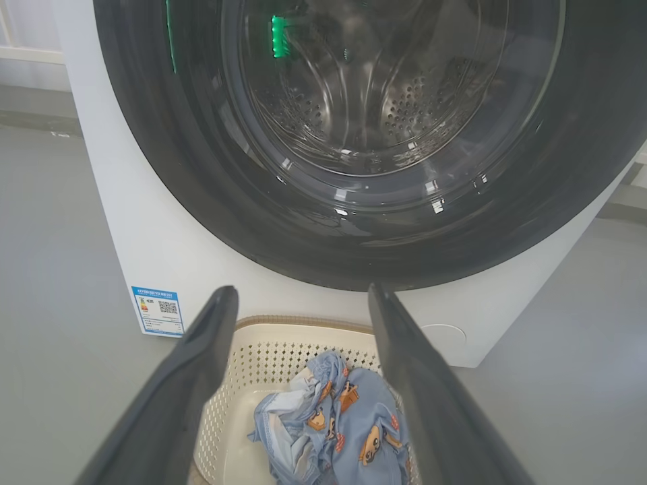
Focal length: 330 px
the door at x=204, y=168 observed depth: 33.0 centimeters
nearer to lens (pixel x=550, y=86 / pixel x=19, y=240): pixel x=550, y=86
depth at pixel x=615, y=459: 51.6 centimeters
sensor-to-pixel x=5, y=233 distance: 67.1 centimeters
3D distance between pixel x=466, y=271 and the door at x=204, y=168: 30.9 centimeters
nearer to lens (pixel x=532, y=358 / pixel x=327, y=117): pixel x=327, y=117
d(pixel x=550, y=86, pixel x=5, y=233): 96.3 centimeters
